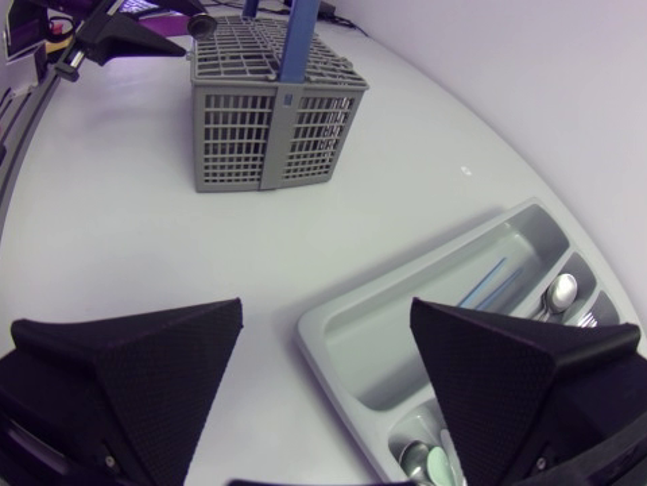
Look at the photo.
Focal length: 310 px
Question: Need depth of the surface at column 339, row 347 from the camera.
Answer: 21.8 cm

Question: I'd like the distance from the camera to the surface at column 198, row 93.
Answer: 19.2 cm

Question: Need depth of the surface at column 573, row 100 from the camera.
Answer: 42.0 cm

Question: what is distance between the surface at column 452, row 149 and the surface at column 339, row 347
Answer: 39.8 cm

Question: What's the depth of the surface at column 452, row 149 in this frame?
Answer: 46.7 cm

